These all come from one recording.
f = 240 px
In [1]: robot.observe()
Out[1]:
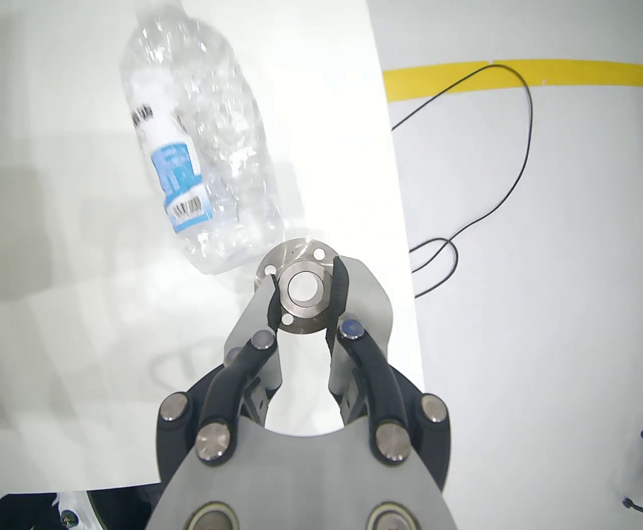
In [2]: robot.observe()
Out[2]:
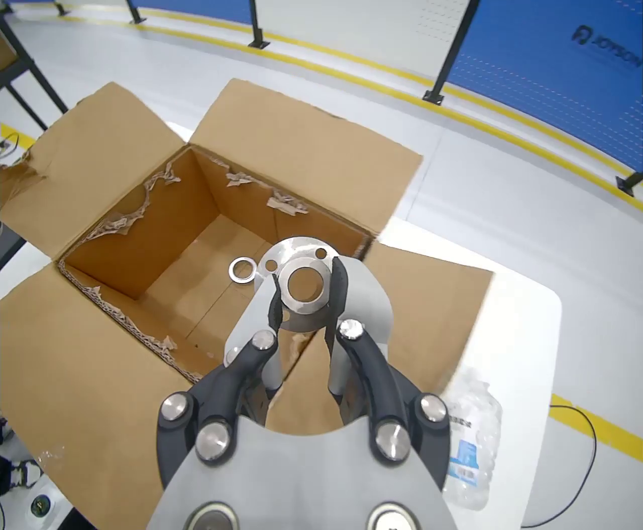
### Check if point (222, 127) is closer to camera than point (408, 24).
Yes

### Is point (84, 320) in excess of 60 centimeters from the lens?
No

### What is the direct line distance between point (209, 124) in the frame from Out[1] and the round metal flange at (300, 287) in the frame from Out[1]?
11.2 centimeters

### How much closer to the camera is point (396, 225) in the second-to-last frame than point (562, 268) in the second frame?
94.6 centimeters

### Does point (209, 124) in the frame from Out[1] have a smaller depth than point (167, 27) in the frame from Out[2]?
Yes

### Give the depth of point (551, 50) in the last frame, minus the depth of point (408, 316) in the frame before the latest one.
97.3 centimeters

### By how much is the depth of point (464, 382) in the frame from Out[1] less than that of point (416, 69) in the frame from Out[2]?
78.4 centimeters

